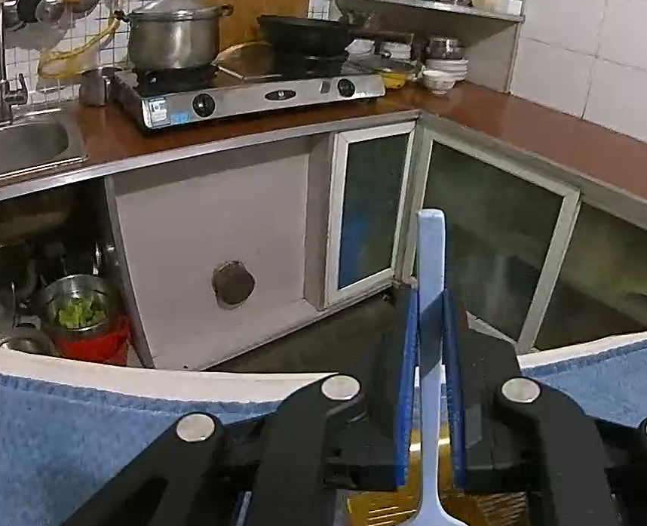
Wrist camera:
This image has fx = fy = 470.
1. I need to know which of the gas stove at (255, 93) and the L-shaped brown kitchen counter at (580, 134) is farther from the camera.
the L-shaped brown kitchen counter
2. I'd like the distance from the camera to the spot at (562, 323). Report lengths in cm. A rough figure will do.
about 118cm
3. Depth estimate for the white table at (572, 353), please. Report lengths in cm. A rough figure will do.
about 50cm
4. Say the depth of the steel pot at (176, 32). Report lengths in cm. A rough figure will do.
about 97cm
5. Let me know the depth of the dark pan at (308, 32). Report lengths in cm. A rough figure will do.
about 118cm
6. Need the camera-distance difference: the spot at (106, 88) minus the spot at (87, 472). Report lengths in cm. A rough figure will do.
about 82cm
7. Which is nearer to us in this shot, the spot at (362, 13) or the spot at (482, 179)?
the spot at (482, 179)
